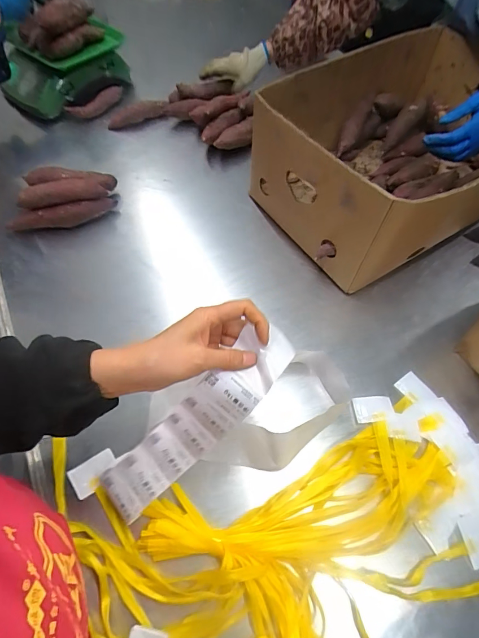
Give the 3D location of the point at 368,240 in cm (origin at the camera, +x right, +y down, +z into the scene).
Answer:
(19.6, -12.0, 54.4)

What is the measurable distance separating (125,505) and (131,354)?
214 mm

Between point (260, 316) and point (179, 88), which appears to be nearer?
point (260, 316)

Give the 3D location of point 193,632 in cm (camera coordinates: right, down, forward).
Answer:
(-5.2, 35.3, 40.3)

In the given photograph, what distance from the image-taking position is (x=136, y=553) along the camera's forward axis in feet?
1.47

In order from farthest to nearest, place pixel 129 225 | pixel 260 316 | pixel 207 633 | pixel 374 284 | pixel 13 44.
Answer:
pixel 13 44
pixel 129 225
pixel 374 284
pixel 207 633
pixel 260 316

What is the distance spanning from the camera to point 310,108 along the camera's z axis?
779mm

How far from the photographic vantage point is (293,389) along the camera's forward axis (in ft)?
1.84

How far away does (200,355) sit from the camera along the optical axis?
1.132ft

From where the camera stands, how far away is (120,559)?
0.44 m

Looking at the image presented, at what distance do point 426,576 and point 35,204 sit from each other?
862 millimetres

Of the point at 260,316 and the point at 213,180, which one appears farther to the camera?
the point at 213,180

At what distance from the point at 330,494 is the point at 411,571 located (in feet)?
0.41

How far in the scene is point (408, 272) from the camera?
27.02 inches

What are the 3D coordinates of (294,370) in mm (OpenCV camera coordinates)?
(88, 82, 574)

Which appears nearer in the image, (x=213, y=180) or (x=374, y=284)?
(x=374, y=284)

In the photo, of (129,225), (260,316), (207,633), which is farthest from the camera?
(129,225)

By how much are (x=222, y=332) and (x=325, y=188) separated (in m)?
0.33

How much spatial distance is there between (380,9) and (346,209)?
23.71 inches

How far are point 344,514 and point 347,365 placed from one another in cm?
21.9

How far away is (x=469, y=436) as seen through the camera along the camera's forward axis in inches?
20.62

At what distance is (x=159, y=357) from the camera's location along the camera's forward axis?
339 mm

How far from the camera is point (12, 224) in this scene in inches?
27.79
